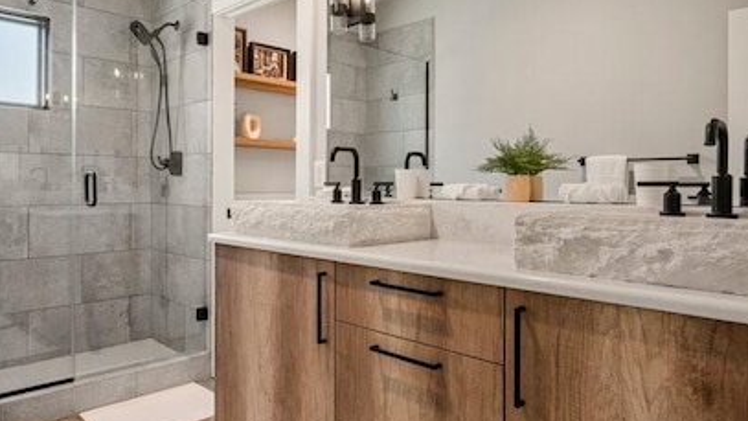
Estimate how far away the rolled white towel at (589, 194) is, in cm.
153.4
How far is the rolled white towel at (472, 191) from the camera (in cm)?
183.4
